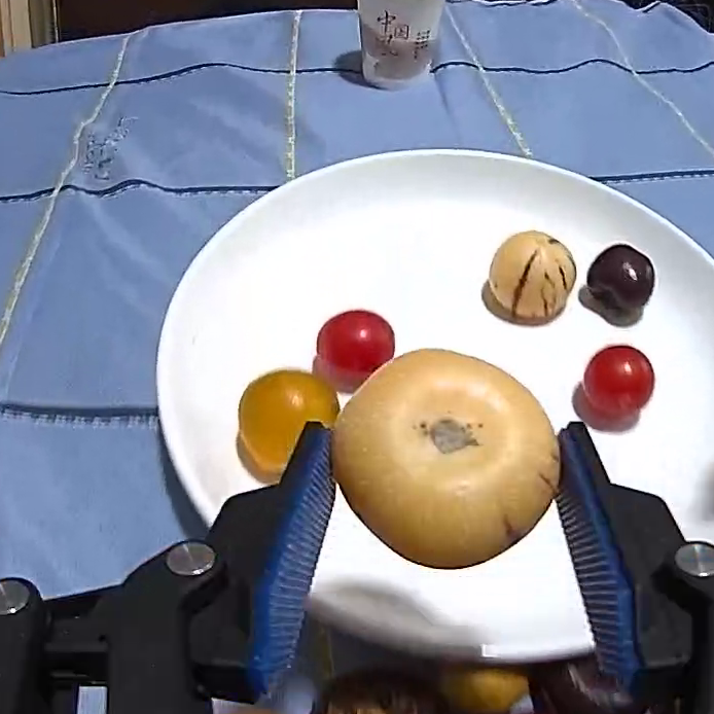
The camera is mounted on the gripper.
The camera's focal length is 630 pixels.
If the gripper traveled in a straight line from the camera to each object, which trip would be longer, the paper cup or the pale yellow melon? The paper cup
To make the paper cup as far from the camera as the pale yellow melon, which way would the paper cup need to move, away from the camera or toward the camera? Toward the camera
